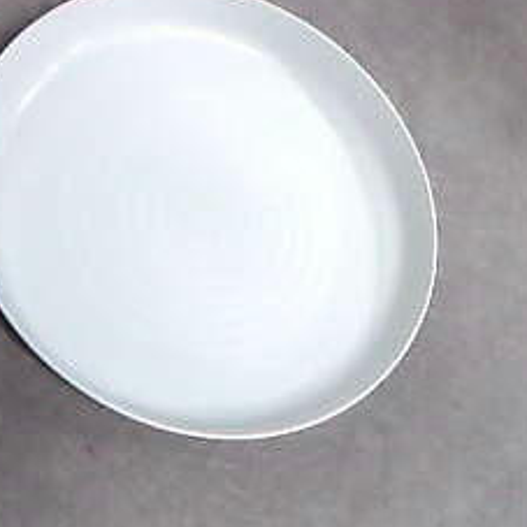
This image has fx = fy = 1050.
1. width of the plate in centimetres? Tell me briefly.
Edge to edge, the plate spans 18.9 centimetres.
